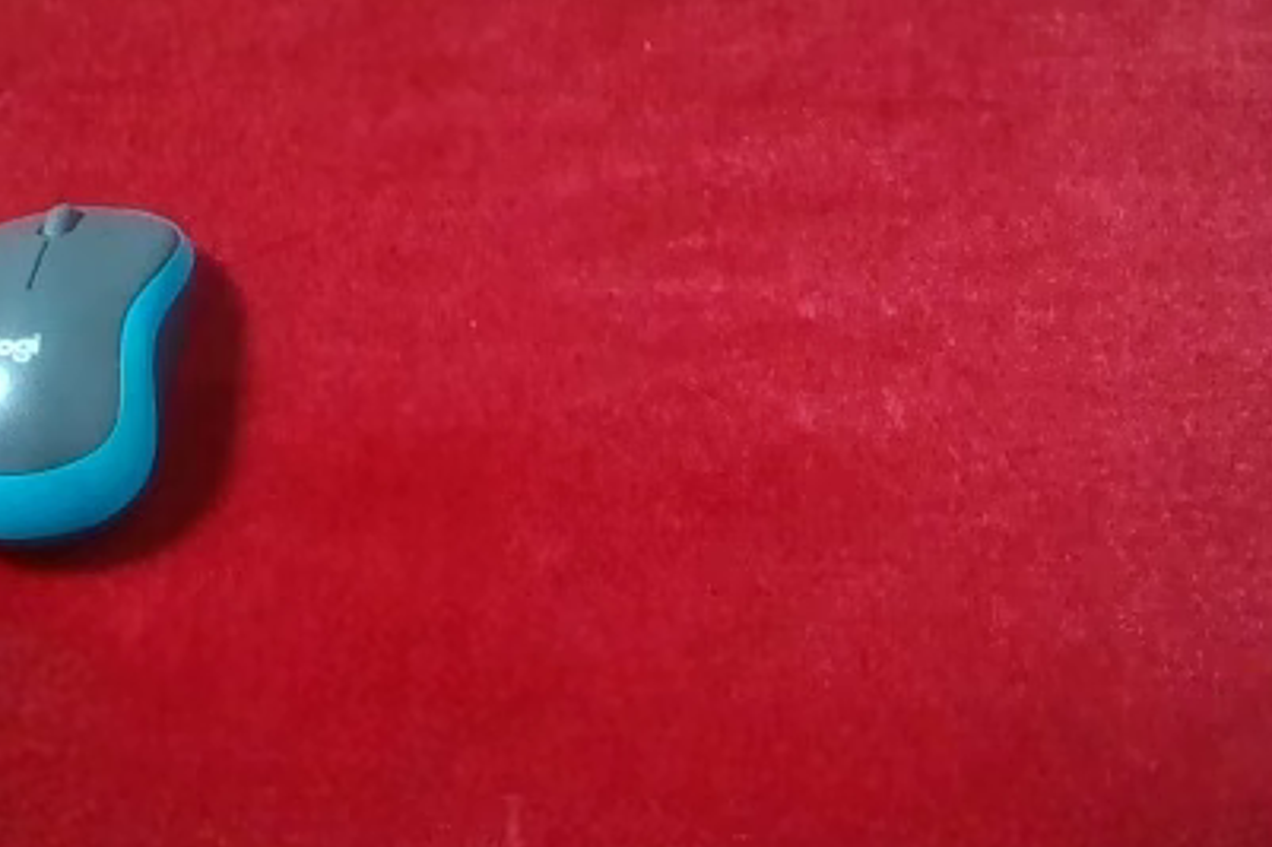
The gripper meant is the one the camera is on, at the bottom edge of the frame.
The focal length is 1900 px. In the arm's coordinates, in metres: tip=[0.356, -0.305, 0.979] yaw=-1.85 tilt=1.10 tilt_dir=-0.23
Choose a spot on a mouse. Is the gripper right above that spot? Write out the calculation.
Mouse: at (52, 328)
Where the gripper would land: below the image
Offset right in the image ~ -0.123 m
Offset up in the image ~ 0.225 m
Image right, in the arm's axes = (cos(yaw), sin(yaw)) = (cos(-1.85), sin(-1.85)) = (-0.276, -0.961)
Image up, in the arm's axes = (-sin(yaw), cos(yaw)) = (0.961, -0.276)
Move = offset right * image right + offset up * image up = -0.123 * (-0.276, -0.961) + 0.225 * (0.961, -0.276) = (0.250, 0.056) m
New position = tip + move = (0.356, -0.305) + (0.250, 0.056) = (0.606, -0.249) m
Length of the move = sqrt(0.250**2 + 0.056**2) = 0.256 m
Lined up (within 0.02 m)? 0.256 >= 0.02, so no
